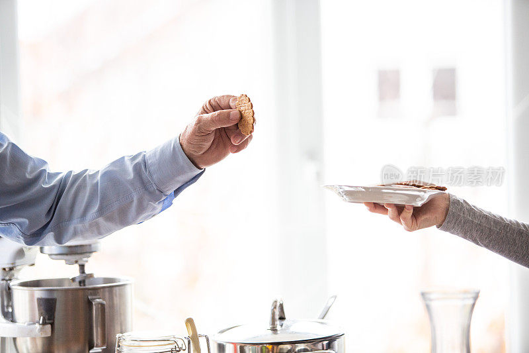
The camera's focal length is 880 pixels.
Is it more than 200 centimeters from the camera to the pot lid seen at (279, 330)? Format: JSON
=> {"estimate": false}
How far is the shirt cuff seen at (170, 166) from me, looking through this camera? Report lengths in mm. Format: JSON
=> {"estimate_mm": 1619}
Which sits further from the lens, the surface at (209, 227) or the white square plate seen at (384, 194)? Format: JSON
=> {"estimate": "surface at (209, 227)"}
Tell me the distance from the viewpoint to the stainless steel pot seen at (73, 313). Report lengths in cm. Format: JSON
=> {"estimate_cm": 162.9}
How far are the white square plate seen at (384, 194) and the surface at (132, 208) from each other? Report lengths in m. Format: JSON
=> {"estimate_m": 0.474}
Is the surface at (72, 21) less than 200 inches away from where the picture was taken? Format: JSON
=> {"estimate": true}
